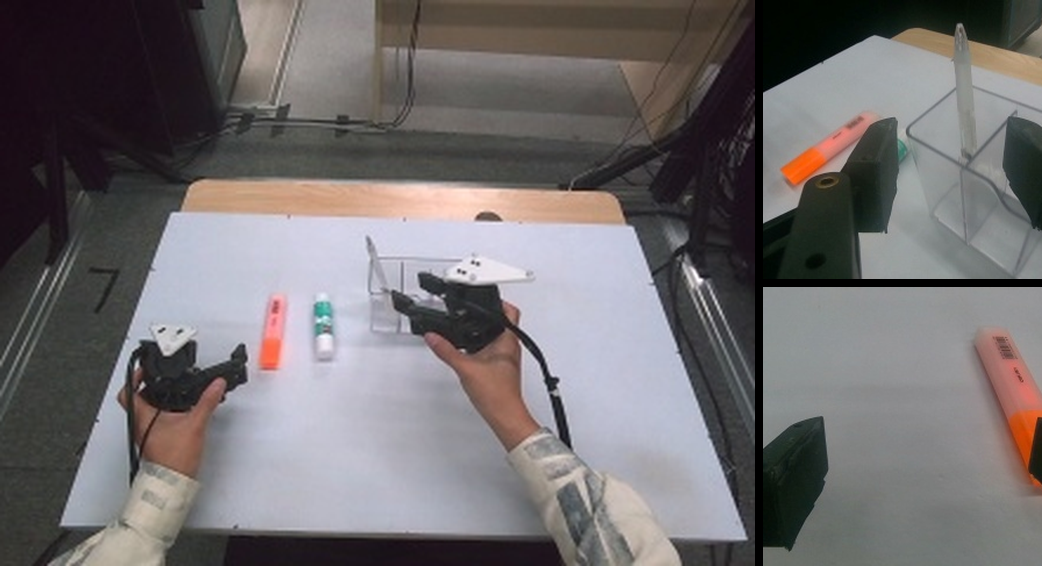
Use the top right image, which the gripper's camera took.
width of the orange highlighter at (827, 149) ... 0.024 metres.
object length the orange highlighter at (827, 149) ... 0.118 metres.
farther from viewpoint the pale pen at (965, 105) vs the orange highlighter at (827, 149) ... The orange highlighter.
